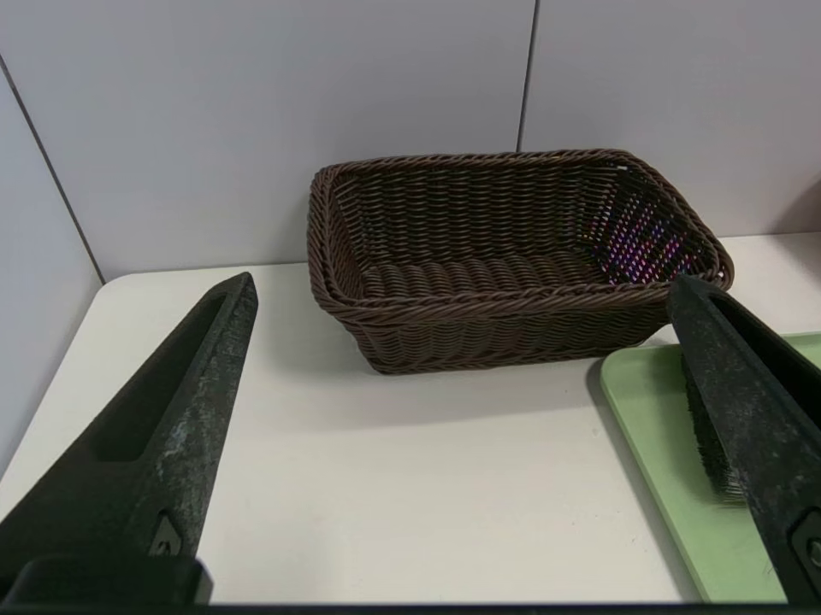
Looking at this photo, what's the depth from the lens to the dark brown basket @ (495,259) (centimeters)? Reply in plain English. The camera sees the dark brown basket @ (495,259) at a depth of 53.8 cm.
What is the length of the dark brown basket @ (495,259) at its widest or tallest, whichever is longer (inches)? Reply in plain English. At full length, the dark brown basket @ (495,259) measures close to 11.6 in.
